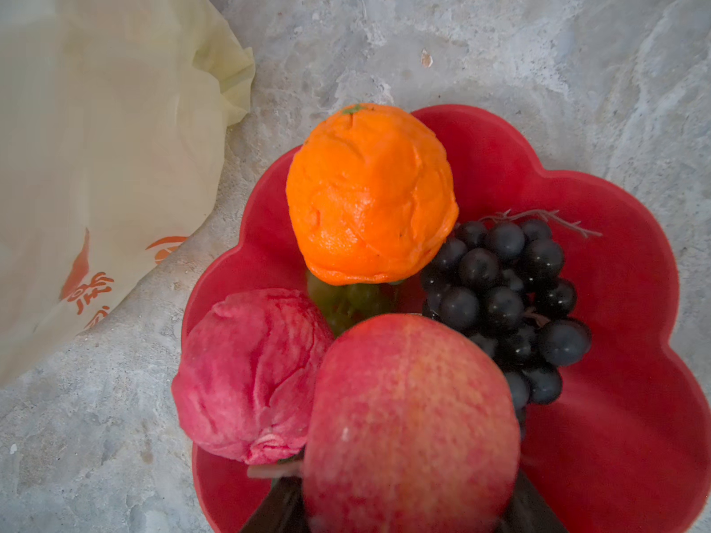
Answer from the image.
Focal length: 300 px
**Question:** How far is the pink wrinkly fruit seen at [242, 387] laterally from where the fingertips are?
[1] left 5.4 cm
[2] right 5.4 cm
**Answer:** [1] left 5.4 cm

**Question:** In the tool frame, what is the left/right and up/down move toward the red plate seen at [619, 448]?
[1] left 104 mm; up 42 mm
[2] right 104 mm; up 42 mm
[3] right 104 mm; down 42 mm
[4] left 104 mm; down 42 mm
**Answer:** [3] right 104 mm; down 42 mm

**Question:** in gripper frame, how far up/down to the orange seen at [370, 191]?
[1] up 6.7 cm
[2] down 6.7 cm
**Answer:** [1] up 6.7 cm

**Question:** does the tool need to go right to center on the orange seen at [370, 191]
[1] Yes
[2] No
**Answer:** [2] No

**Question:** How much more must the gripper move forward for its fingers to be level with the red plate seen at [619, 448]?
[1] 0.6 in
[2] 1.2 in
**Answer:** [2] 1.2 in

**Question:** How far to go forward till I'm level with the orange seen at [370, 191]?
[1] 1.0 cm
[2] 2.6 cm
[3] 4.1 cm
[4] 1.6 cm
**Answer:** [3] 4.1 cm

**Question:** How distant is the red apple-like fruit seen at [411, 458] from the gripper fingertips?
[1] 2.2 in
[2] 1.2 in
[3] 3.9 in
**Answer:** [2] 1.2 in

